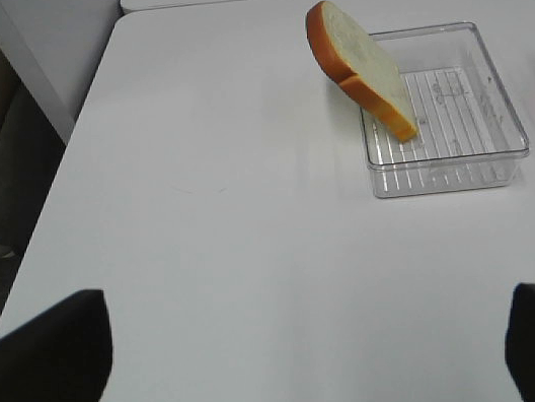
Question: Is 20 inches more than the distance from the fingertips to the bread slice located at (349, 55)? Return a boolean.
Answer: true

